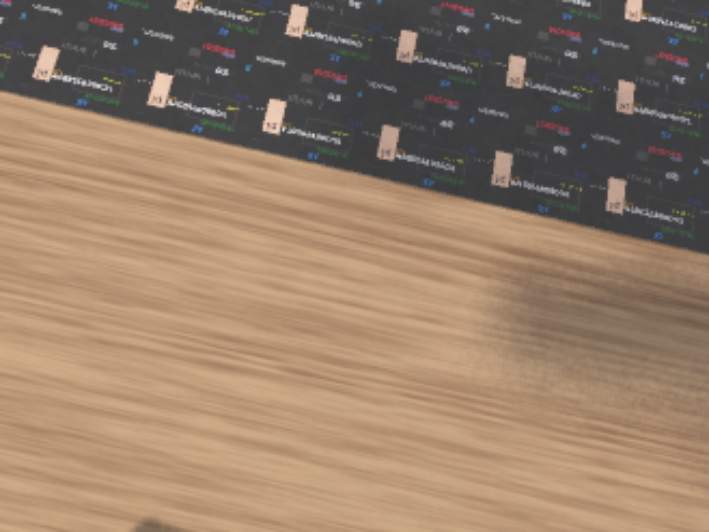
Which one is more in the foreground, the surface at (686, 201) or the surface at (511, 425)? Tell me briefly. the surface at (511, 425)
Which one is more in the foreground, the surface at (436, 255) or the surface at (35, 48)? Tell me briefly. the surface at (436, 255)
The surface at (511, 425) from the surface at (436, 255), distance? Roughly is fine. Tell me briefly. Roughly 0.06 m.
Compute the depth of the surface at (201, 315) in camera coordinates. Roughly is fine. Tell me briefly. It's about 0.28 m away.
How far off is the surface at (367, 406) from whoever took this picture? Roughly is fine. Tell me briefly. Its depth is about 0.28 m.
